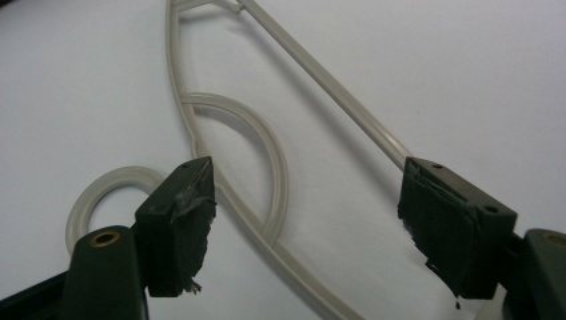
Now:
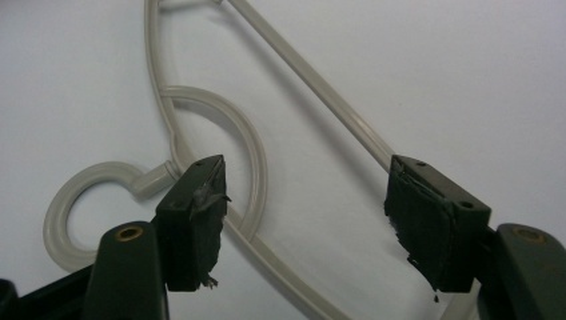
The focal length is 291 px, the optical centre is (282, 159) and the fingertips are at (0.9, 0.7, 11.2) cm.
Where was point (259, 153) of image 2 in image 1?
[280, 159]
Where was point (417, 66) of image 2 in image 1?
[431, 73]
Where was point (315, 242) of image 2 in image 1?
[337, 248]
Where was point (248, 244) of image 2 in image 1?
[270, 250]
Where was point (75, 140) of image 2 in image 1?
[97, 145]
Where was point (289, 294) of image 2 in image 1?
[311, 301]
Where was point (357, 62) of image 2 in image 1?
[373, 70]
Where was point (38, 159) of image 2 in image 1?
[60, 163]
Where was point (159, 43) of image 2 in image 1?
[179, 51]
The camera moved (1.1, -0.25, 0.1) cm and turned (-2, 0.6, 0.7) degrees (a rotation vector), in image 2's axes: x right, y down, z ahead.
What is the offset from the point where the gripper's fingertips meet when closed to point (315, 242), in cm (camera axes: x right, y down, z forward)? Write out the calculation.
Same point in image 1: (337, 248)
Lens distortion: small
Without the rotation = (337, 248) rotated by (2, -0.6, -0.7) degrees = (334, 236)
Disparity in x = 334 - 315 = 19 px
Pixels from centre = 334 - 282 = 52 px
Depth = (focal length * move right - pixels from centre * move ahead) / disparity = (291 * 1.1 - 52 * 0.1) / 19 = (320.1 - 5.2) / 19 = 314.9 / 19 = 16.6 cm
Right of the camera = (x - centre x) * depth / focal length = (315 - 282) * 16.6 / 291 = 1.9 cm
Down from the camera = (y - centre y) * depth / focal length = (242 - 159) * 16.6 / 291 = 4.7 cm
Offset = (right, down, depth) - fingertips = (1.9, 4.7, 16.6) - (0.9, 0.7, 11.2) = (1.0, 4.0, 5.4) cm
Between the fingers? no
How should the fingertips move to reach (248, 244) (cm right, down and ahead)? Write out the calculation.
Same point in image 1: (270, 250)
Lens distortion: small
Without the rotation = (270, 250) rotated by (2, -0.6, -0.7) degrees = (268, 239)
Disparity in x = 268 - 248 = 20 px
Pixels from centre = 268 - 282 = -14 px
Depth = (focal length * move right - pixels from centre * move ahead) / disparity = (291 * 1.1 - (-14) * 0.1) / 20 = (320.1 - (-1.4)) / 20 = 321.5 / 20 = 16.1 cm
Right of the camera = (x - centre x) * depth / focal length = (248 - 282) * 16.1 / 291 = -1.9 cm
Down from the camera = (y - centre y) * depth / focal length = (244 - 159) * 16.1 / 291 = 4.7 cm
Offset = (right, down, depth) - fingertips = (-1.9, 4.7, 16.1) - (0.9, 0.7, 11.2) = (-2.8, 4.0, 4.9) cm
Between the fingers? no
